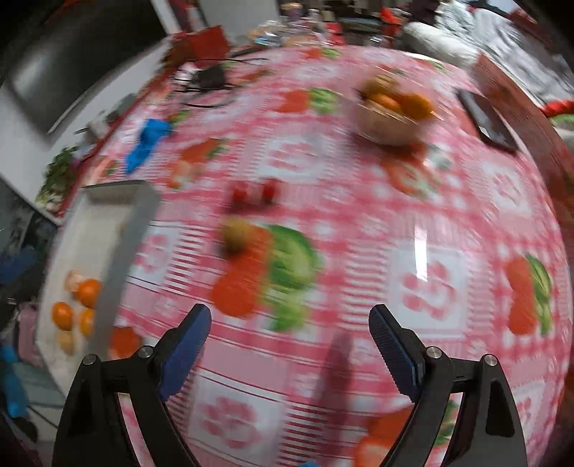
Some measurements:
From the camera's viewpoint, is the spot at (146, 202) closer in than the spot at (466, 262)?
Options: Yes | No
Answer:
No
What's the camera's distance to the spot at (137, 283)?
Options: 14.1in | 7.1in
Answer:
7.1in
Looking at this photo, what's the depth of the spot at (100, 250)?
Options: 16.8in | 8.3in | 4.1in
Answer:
8.3in
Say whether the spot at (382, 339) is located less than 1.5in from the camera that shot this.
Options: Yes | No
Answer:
No
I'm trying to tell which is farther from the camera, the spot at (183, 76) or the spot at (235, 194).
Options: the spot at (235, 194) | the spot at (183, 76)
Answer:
the spot at (183, 76)
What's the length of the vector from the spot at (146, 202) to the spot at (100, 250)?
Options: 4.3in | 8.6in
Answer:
4.3in
